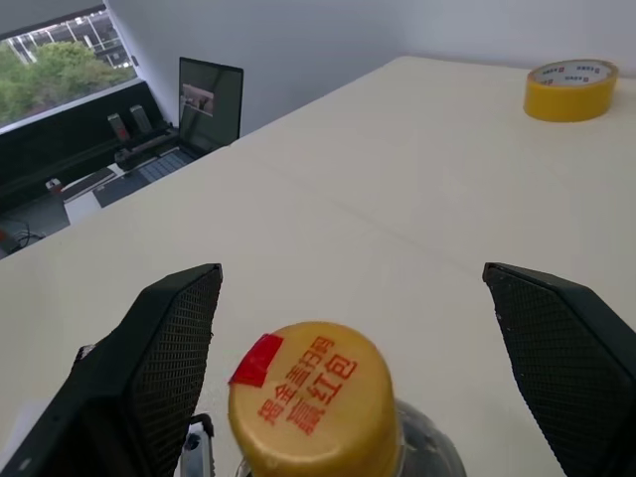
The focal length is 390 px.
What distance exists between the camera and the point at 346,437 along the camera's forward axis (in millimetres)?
69

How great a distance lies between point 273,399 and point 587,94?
49.7 cm

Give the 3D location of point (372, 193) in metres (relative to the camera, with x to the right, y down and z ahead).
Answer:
(0.062, -0.046, 0.408)

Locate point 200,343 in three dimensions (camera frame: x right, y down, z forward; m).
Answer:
(-0.024, 0.022, 0.083)

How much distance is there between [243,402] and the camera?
0.078m

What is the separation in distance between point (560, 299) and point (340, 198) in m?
0.344

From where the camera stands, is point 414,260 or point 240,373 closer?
point 240,373

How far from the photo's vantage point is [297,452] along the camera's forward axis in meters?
0.068

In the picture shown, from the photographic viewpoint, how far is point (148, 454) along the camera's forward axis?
0.205 ft

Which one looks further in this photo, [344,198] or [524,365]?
[344,198]

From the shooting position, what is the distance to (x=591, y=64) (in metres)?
0.454

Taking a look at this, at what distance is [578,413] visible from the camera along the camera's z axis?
6.8 cm

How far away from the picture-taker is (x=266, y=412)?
75mm

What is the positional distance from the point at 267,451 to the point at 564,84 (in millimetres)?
539

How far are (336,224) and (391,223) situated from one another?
0.170 feet

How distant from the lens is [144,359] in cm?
6.1

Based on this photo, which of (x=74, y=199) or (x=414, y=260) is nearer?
(x=414, y=260)
